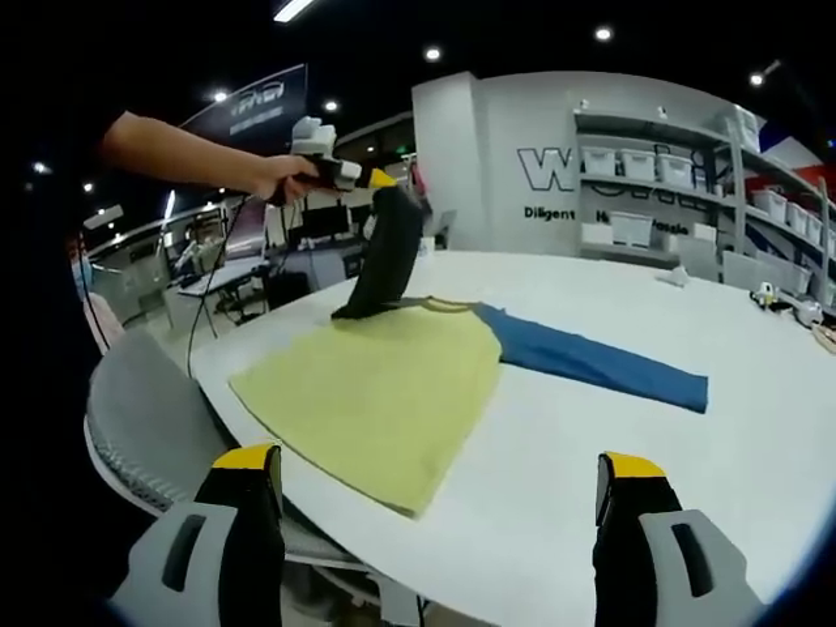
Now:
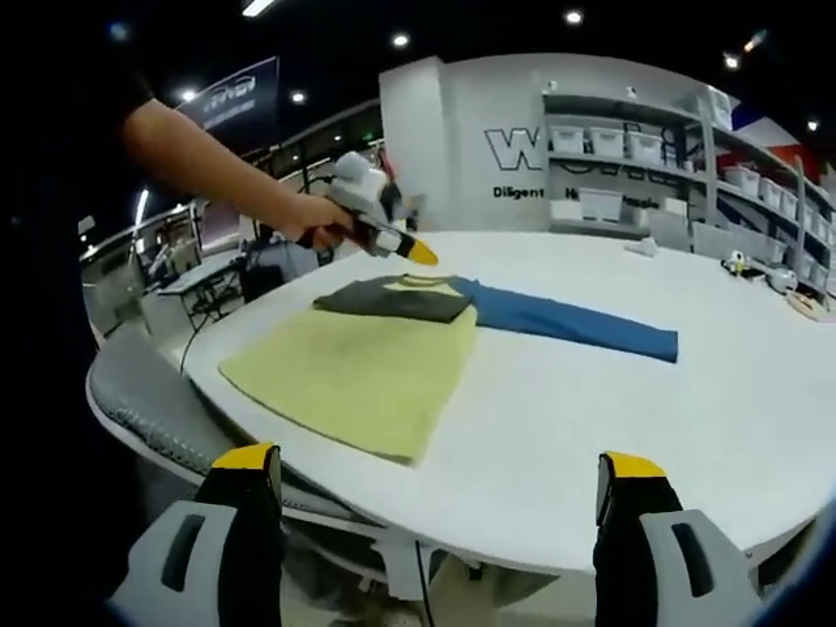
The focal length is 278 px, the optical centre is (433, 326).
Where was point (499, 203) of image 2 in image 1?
[530, 223]
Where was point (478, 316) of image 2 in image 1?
[502, 351]
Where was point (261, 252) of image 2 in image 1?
[287, 258]
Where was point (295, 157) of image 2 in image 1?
hidden
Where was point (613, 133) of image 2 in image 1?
[644, 155]
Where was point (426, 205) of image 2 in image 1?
[456, 222]
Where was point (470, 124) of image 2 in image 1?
[503, 142]
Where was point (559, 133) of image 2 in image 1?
[591, 154]
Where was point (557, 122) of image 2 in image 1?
[588, 142]
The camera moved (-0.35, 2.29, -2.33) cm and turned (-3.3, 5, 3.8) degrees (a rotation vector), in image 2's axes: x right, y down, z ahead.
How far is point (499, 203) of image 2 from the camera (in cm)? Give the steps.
Same point in image 1: (530, 223)
Lens distortion: too large to triangulate
Depth ≈ 256.8 cm
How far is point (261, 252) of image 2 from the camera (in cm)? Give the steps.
Same point in image 1: (287, 258)
Lens distortion: too large to triangulate
Depth ≈ 241.9 cm
